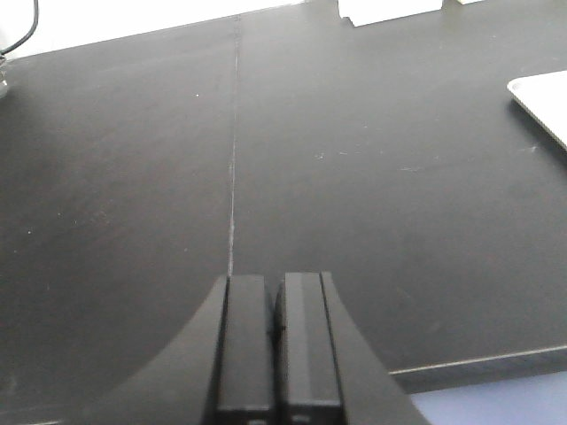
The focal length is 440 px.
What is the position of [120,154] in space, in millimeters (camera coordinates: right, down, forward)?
(-165, -43, 472)

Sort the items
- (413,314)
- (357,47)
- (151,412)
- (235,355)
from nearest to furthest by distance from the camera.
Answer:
(151,412), (235,355), (413,314), (357,47)

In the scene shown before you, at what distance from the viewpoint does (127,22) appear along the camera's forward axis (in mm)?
844

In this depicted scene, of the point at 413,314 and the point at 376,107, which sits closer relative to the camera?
the point at 413,314

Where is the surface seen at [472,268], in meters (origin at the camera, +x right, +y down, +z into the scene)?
(0.122, 0.046, 0.270)

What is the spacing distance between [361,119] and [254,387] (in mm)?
383

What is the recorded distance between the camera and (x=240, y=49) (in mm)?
671

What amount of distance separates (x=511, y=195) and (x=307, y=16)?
52.8 cm

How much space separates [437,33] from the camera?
0.577 metres

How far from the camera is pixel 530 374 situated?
0.751ft

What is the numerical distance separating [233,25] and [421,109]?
46.5cm

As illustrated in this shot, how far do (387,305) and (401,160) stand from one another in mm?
150

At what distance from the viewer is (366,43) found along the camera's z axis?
593 millimetres

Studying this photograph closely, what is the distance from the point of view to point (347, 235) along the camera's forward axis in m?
0.311

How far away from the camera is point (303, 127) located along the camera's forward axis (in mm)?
445

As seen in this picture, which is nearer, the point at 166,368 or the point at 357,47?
the point at 166,368

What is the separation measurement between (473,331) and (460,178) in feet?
0.447

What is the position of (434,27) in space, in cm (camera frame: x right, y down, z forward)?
(21.6, -22.5, 59.3)

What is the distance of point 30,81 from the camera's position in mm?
736

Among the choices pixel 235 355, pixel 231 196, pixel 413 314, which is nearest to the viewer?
pixel 235 355

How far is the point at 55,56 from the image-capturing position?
2.724 feet

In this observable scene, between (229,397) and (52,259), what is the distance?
1.055 ft

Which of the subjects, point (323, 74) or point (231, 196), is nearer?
point (231, 196)
